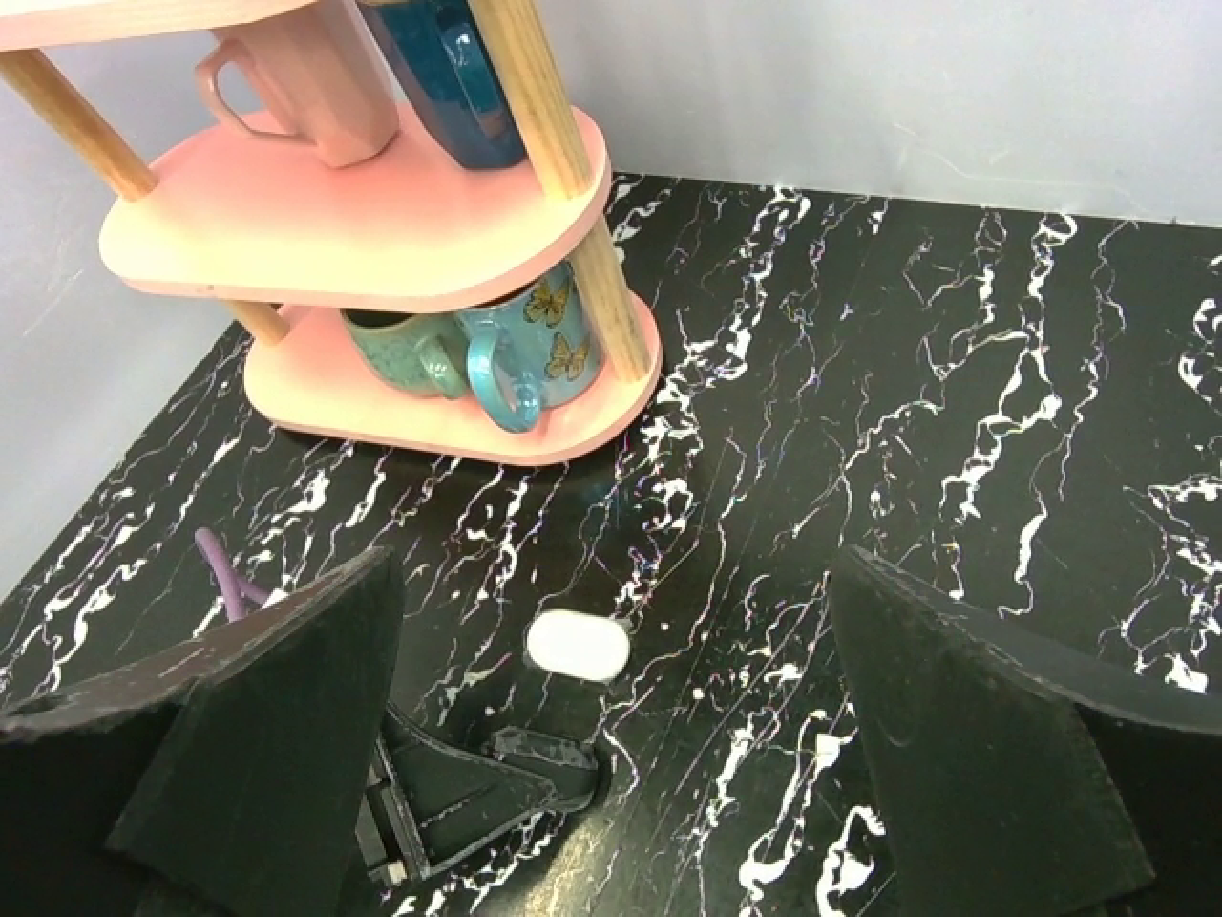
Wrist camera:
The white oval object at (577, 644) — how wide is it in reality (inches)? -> Approx. 1.5 in
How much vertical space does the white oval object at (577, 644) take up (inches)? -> Approx. 0.9 in
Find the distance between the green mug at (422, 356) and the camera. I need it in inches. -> Approx. 20.7 in
